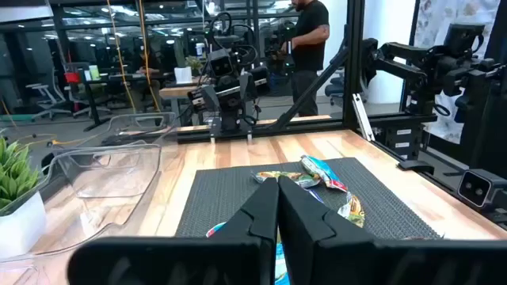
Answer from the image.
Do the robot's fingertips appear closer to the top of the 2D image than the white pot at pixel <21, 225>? Yes.
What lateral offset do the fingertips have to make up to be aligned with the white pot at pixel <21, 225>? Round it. Left 0.33 m.
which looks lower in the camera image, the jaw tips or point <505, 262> Point <505, 262>.
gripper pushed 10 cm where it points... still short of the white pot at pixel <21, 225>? Yes.
